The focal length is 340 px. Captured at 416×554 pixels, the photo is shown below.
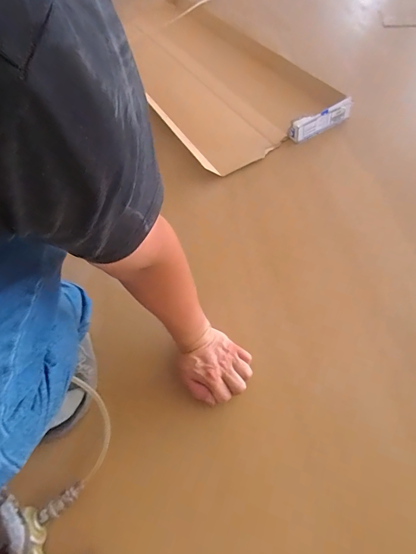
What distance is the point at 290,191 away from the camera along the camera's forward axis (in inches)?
32.87

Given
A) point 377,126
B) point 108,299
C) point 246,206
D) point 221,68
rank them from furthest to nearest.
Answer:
point 221,68, point 377,126, point 246,206, point 108,299

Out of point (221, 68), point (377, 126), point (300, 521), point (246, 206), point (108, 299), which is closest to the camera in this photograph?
point (300, 521)

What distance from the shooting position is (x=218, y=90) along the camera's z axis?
3.726 feet

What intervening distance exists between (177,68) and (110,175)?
4.067 ft

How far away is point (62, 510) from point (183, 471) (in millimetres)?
173

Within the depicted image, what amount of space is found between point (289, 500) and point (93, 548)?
288 millimetres

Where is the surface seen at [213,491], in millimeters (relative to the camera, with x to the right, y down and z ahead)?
(14, 334, 590)

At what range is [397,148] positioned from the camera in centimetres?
100.1

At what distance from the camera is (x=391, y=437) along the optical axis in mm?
560

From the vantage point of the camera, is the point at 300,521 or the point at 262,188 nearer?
the point at 300,521

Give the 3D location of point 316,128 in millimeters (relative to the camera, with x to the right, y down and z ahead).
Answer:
(319, -443, 928)

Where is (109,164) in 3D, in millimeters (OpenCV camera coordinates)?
(-59, -71, 211)

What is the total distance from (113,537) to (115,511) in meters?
0.030

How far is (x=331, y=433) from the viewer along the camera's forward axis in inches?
23.33

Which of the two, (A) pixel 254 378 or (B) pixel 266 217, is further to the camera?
(B) pixel 266 217

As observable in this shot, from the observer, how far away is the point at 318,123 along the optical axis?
0.922 meters

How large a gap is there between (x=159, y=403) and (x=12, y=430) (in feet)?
1.224

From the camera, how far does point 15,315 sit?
12.51 inches

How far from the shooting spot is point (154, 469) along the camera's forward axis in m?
0.603

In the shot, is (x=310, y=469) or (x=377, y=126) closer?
(x=310, y=469)

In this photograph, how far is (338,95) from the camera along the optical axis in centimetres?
95.6

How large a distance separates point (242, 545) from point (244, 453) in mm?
115
